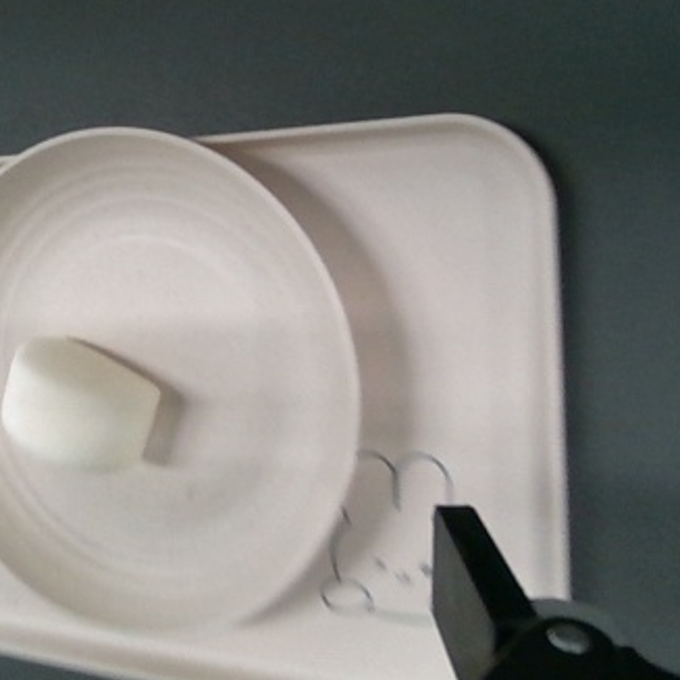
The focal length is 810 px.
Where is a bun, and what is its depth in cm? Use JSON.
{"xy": [86, 402], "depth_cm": 32.5}
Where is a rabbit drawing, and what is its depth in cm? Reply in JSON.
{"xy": [383, 537], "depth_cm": 29.4}
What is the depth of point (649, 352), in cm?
26.2
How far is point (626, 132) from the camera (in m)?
0.26
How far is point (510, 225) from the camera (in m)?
0.27
